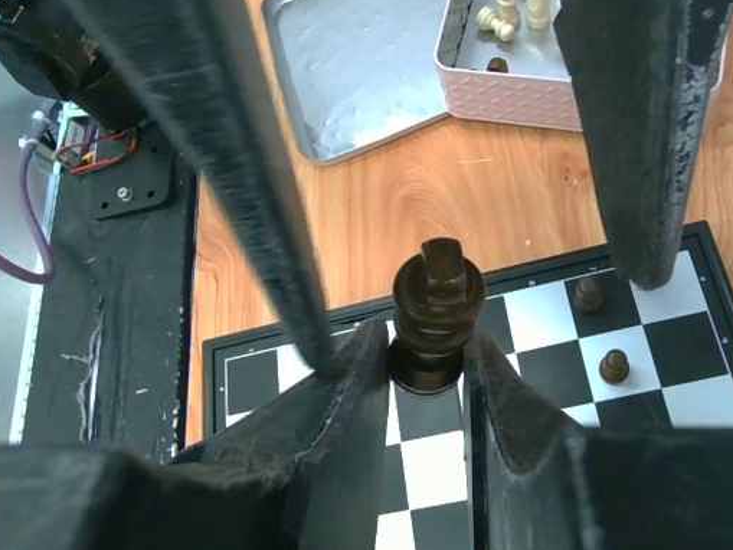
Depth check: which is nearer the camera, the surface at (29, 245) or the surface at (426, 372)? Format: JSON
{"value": "surface at (426, 372)"}
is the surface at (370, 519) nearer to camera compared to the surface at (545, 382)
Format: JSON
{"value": true}
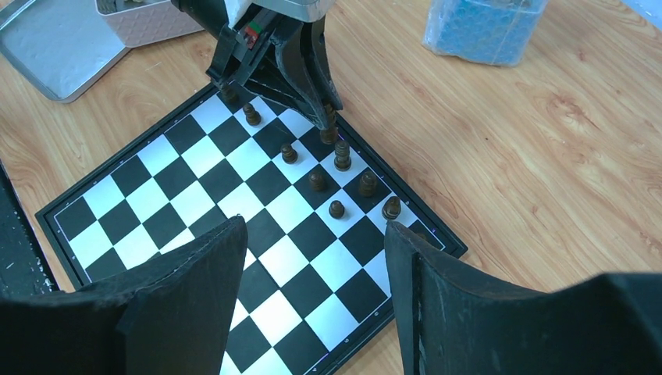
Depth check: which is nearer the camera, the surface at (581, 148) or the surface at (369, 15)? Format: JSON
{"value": "surface at (581, 148)"}
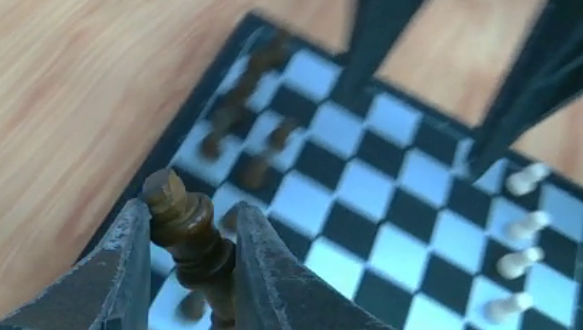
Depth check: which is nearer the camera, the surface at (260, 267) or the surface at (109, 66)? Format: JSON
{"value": "surface at (260, 267)"}
